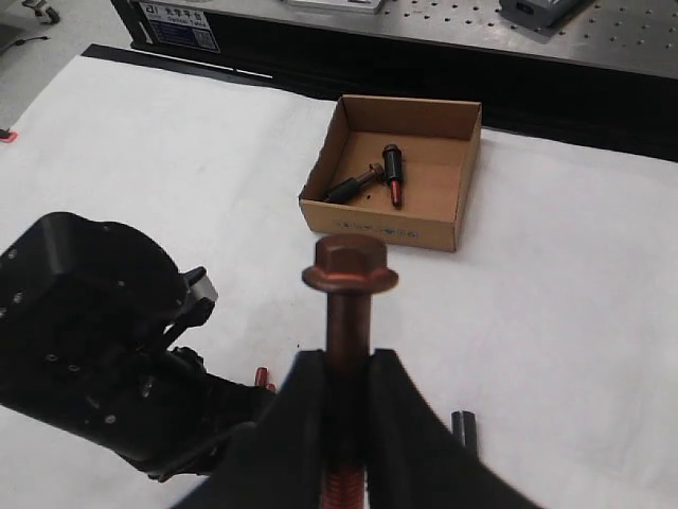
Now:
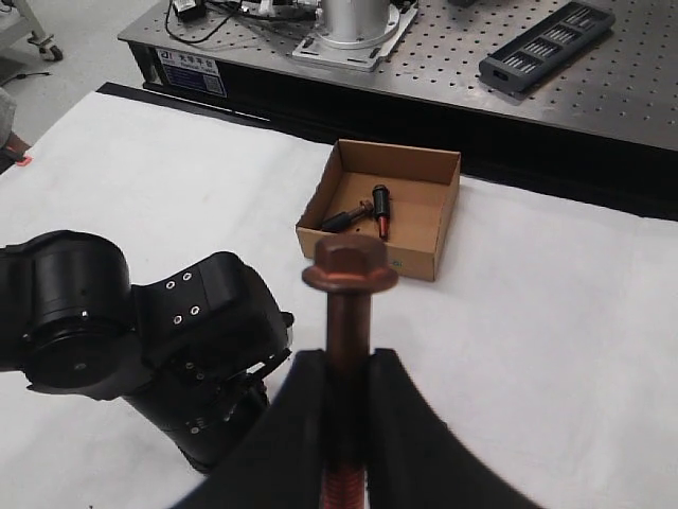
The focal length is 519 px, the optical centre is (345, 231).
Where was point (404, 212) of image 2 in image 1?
[418, 175]
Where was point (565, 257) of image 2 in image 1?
[604, 217]
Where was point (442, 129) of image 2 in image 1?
[459, 76]
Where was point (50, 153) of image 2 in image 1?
[36, 127]
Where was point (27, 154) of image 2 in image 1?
[12, 129]
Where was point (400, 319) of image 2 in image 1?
[418, 296]
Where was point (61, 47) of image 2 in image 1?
[57, 8]
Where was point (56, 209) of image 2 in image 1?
[45, 188]
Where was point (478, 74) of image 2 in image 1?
[498, 9]
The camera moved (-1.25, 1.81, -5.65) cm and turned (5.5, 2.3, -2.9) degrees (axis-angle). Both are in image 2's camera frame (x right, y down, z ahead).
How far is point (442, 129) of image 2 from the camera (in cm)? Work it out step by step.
Same point in image 1: (459, 76)
Lens distortion: small
Corrected for the turn = (459, 76) rotated by (-5.5, -2.3, 2.9) degrees = (441, 135)
Disparity in y = 135 - 129 = 6 px, too small to triangulate
Depth by eye ≈ 64.1 cm
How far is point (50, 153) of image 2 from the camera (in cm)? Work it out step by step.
Same point in image 1: (36, 127)
Lens distortion: small
Corrected for the turn = (36, 127) rotated by (-5.5, -2.3, 2.9) degrees = (17, 160)
Disparity in x = 17 - 50 = -33 px
Pixels from centre = 17 - 345 = -328 px
Depth = (focal length · move right - pixels from centre · move ahead) / disparity = (519 · (-1.25) - (-328) · (-5.65)) / (-33) = (-648.75 - 1853.2) / (-33) = -2501.95 / (-33) = 75.8 cm
